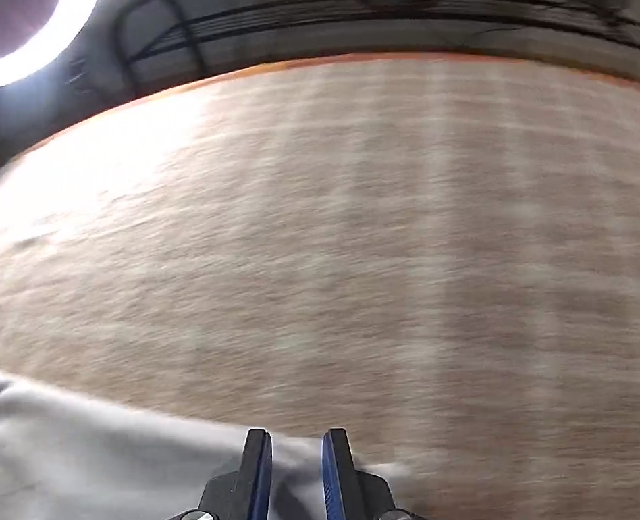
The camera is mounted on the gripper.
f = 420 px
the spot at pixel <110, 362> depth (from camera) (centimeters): 16.7
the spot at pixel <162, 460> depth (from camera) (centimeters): 12.7
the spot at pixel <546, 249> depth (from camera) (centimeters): 16.5
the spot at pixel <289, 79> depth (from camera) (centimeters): 33.1
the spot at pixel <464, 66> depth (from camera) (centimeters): 29.8
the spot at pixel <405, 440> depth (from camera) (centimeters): 12.4
